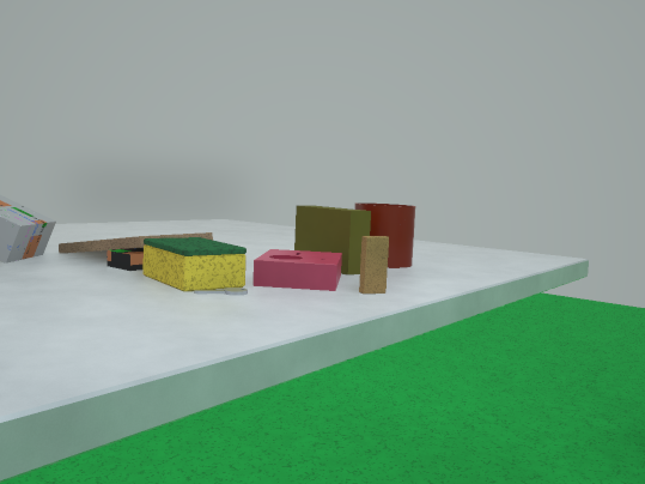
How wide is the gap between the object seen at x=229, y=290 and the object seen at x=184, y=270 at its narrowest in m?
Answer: 0.007
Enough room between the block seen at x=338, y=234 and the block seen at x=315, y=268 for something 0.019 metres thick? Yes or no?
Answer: No
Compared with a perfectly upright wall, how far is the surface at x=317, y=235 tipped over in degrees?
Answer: 0
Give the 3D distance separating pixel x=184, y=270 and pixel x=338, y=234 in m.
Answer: 0.221
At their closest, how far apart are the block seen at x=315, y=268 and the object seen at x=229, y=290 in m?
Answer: 0.032
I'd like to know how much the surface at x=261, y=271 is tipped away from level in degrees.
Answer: 90
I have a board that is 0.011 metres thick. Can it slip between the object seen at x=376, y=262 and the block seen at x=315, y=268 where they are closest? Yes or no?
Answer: Yes
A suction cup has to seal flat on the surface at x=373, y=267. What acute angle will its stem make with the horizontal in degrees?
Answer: 0
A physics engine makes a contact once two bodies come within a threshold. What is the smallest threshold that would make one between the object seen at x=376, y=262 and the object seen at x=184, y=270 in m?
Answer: 0.113
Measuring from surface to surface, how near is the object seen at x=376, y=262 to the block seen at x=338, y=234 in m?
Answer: 0.102
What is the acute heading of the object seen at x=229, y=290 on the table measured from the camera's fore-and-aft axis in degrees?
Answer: 61
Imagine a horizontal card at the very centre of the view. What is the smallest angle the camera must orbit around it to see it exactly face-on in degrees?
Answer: 84
